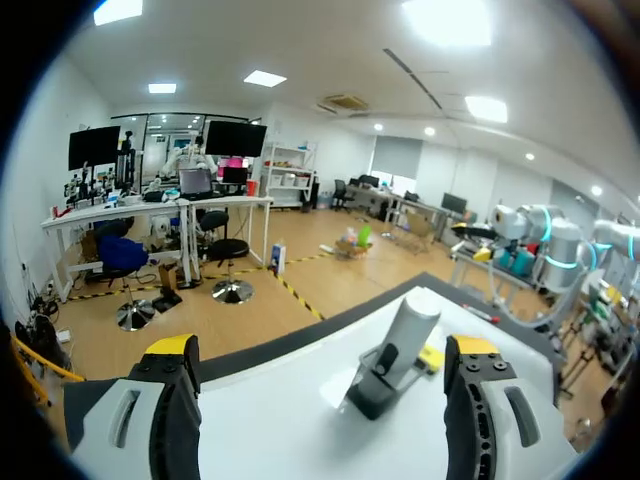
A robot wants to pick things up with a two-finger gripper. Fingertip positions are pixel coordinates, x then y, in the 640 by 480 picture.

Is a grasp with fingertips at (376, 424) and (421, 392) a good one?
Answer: No

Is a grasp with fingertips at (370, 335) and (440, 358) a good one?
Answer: No

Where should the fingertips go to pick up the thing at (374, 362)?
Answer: [[389, 309], [441, 332]]

